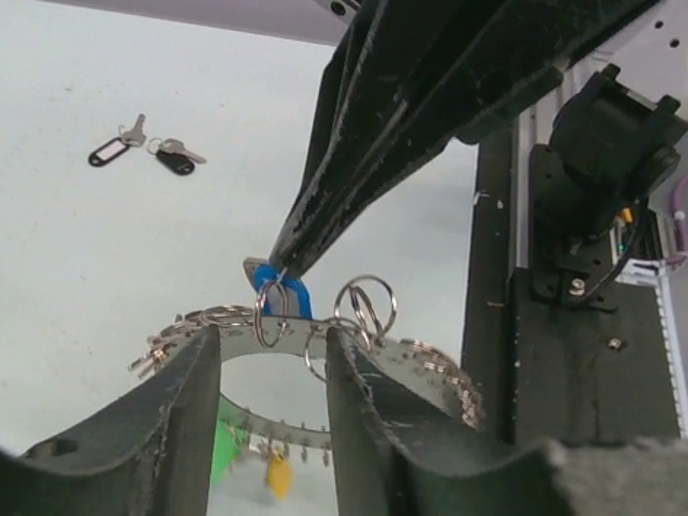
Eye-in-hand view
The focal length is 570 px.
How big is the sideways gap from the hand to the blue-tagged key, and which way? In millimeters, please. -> left: 3
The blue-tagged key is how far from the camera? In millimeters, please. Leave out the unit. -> 192
